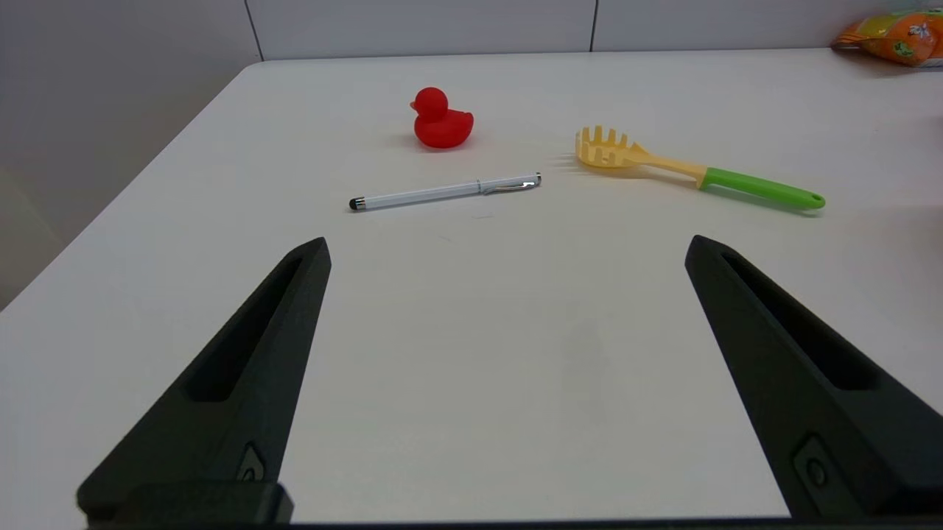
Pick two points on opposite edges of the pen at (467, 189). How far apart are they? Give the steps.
Physical size ≈ 13.9 cm
Edges: (349, 206), (541, 179)
Size in the image = sqrt((541 - 349)^2 + (206 - 179)^2) = 194 px
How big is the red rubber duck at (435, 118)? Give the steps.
Physical size ≈ 5.2 cm
Edges: (412, 101), (464, 141)
Size in the image = sqrt((464 - 412)^2 + (141 - 101)^2) = 66 px
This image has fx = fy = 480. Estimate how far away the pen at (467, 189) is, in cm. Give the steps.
Depth = focal length * physical size / size in the image = 480 * 13.9 / 194 = 34.4 cm
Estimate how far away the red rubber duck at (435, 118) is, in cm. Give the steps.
Depth = focal length * physical size / size in the image = 480 * 5.2 / 66 = 37.8 cm
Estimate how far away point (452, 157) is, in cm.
39.0
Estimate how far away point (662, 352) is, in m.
0.236
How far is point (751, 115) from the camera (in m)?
0.442
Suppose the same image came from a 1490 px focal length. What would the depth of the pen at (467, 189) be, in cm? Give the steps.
Depth = focal length * physical size / size in the image = 1490 * 13.9 / 194 = 106.8 cm
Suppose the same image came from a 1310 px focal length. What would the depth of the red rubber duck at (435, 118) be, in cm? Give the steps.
Depth = focal length * physical size / size in the image = 1310 * 5.2 / 66 = 103.2 cm
